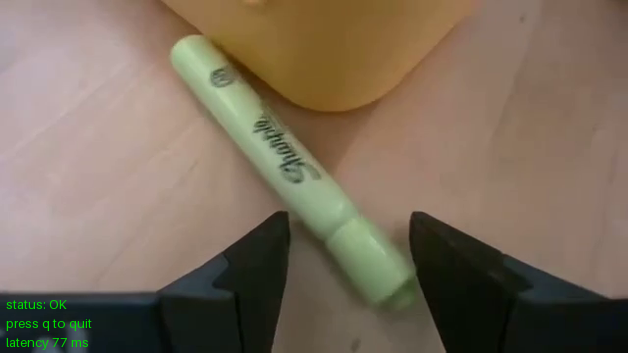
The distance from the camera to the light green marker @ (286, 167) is 10.3 cm.
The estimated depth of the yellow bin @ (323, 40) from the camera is 8.7 cm.
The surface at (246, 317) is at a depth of 7.0 cm.
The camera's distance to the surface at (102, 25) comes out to 13.8 cm.
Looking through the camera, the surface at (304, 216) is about 10.2 cm away.
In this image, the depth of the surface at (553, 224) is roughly 11.5 cm.
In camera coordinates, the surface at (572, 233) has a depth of 11.5 cm.
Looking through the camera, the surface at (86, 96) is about 12.3 cm away.
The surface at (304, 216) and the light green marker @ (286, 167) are 1.7 cm apart.
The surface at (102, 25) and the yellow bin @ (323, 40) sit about 11.2 cm from each other.
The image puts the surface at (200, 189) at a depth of 11.1 cm.
